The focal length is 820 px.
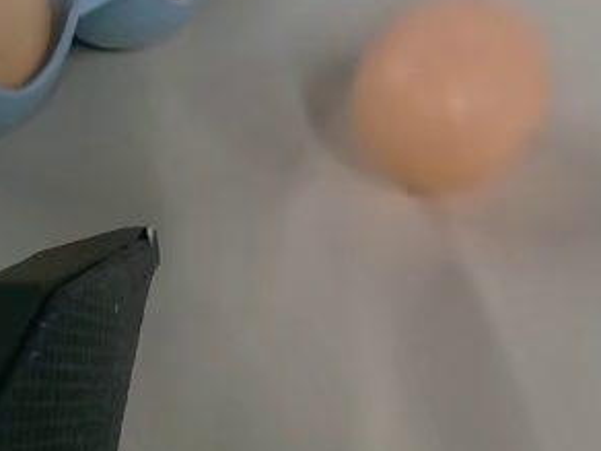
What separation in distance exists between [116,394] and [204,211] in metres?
0.087

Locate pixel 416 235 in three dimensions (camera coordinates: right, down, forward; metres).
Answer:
(0.025, 0.002, 0.172)

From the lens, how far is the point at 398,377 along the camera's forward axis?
0.146 m

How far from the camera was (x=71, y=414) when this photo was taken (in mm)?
78

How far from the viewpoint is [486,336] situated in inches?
6.01

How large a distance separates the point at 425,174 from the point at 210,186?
0.154ft

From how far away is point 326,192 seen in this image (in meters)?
0.181

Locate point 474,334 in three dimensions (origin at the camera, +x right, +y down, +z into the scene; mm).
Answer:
(33, 21, 153)

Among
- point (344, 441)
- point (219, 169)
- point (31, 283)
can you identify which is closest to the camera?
point (31, 283)

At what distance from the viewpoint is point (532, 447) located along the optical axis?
0.135 meters

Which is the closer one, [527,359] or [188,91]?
[527,359]

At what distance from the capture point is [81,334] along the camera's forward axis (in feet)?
0.264

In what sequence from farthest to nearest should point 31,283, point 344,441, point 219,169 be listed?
point 219,169, point 344,441, point 31,283

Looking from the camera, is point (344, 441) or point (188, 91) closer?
point (344, 441)

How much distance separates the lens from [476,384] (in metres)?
0.145

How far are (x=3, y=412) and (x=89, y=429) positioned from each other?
0.017 m

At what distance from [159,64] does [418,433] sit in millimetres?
124

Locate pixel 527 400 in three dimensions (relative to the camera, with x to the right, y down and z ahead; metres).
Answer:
(0.040, 0.031, 0.142)

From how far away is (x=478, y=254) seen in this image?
0.168m

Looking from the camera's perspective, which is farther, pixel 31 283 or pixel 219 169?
pixel 219 169

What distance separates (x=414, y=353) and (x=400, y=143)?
0.046 m

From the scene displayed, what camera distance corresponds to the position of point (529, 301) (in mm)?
159
